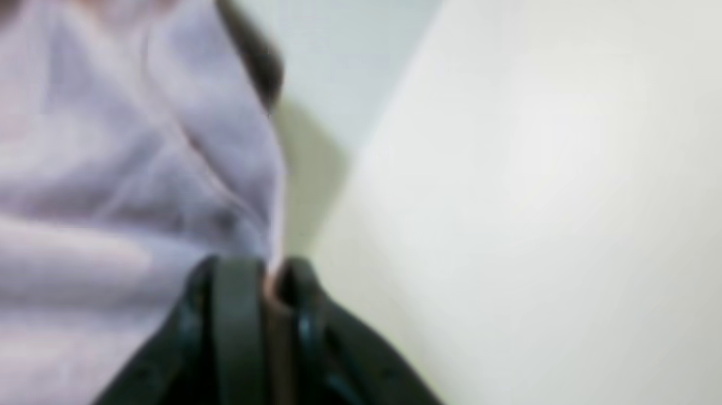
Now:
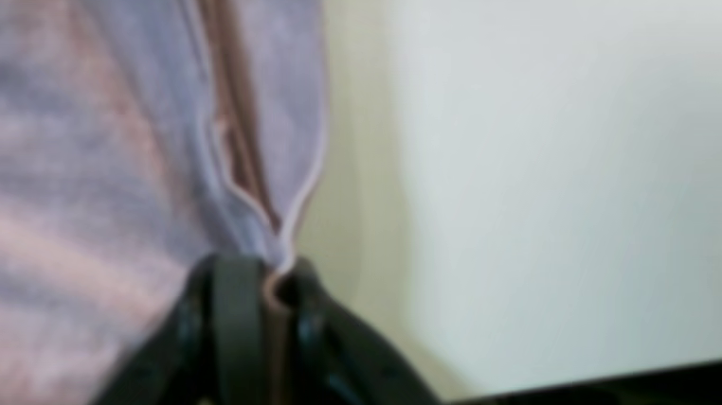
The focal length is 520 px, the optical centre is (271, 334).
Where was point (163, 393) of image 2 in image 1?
on the gripper
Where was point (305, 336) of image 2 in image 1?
on the gripper
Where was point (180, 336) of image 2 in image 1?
on the gripper
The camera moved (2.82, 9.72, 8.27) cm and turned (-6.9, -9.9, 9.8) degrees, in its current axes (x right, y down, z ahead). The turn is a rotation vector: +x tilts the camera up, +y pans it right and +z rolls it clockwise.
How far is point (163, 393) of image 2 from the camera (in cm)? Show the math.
In image 1: it moves with the camera, so can't triangulate
Depth ≈ 7.9 cm
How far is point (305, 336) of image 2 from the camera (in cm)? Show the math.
In image 1: it moves with the camera, so can't triangulate
Depth ≈ 9.2 cm
